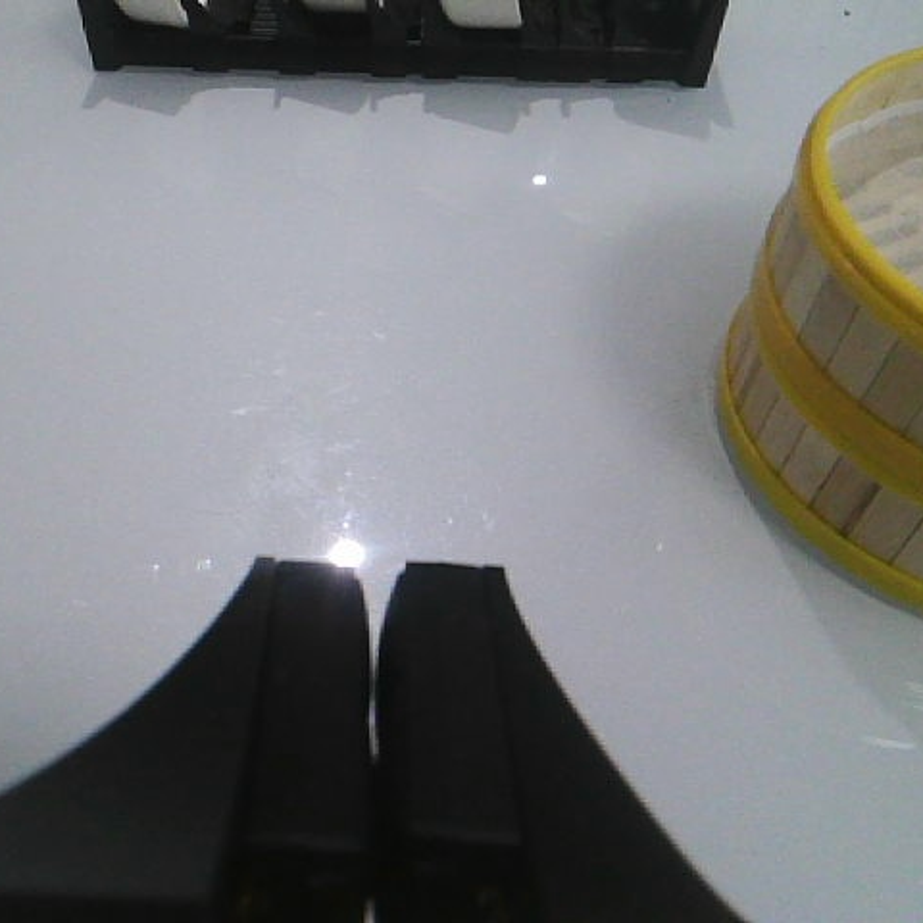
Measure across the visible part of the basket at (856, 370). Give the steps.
True span ≈ 19.1 cm
Edge pixels: (853, 79), (853, 572)
Span in pixels = 572 − 79 = 493 px
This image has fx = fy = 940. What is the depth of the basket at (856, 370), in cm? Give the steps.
Distance = focal length × true span ÷ span in pixels = 940 × 19.1 ÷ 493 = 36.4 cm
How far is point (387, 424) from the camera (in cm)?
44.2
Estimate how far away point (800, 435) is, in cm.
37.8
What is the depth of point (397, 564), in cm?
39.5
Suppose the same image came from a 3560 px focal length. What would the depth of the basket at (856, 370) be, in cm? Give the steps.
Distance = focal length × true span ÷ span in pixels = 3560 × 19.1 ÷ 493 = 137.9 cm
